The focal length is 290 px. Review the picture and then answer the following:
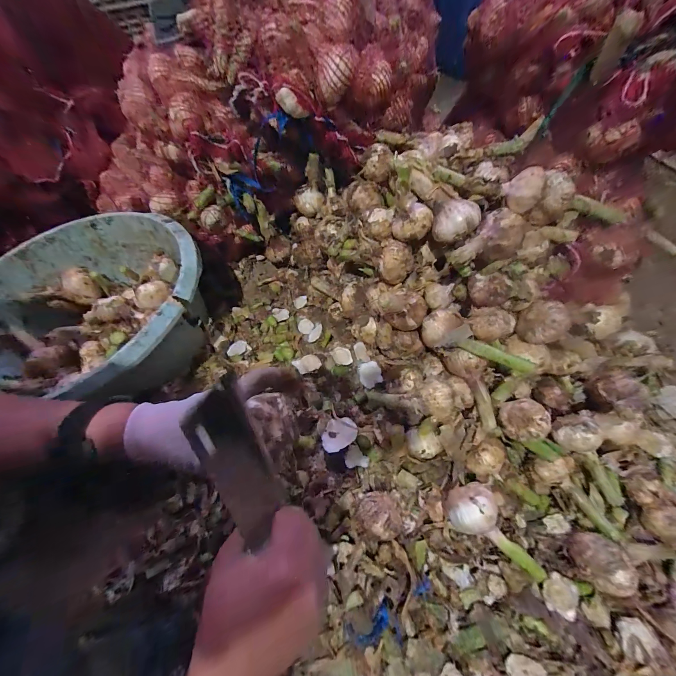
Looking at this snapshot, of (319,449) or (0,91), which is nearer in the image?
(319,449)

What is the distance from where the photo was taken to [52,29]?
2.399 ft

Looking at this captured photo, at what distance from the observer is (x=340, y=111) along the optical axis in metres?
0.400

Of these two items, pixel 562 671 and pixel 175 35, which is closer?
pixel 562 671

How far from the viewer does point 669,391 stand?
0.456 meters

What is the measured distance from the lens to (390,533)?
0.323 m

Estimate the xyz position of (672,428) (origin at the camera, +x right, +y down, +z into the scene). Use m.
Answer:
(0.496, 0.135, 0.433)

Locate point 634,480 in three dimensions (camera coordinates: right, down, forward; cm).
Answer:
(37.1, 17.8, 36.6)

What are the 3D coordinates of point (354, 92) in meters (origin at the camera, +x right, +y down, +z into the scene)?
(0.022, -0.322, 0.383)

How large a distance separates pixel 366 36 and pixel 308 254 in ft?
0.999

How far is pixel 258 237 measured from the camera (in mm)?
582

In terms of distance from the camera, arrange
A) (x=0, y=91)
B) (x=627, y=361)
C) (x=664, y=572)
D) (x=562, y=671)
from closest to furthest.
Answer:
(x=562, y=671) < (x=664, y=572) < (x=627, y=361) < (x=0, y=91)

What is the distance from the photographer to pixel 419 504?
37.6 cm

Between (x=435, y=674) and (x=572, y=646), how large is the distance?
154 mm

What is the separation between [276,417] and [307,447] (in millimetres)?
161

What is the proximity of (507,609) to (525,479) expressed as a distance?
14.7 centimetres

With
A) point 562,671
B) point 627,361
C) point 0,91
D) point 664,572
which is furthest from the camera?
point 0,91

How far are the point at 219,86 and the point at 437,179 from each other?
373 millimetres

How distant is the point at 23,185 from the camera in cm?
60.9

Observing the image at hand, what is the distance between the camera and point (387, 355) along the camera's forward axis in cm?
43.0

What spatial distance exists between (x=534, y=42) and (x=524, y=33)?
16 millimetres

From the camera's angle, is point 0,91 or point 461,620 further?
point 0,91

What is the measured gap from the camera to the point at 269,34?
36.2 cm
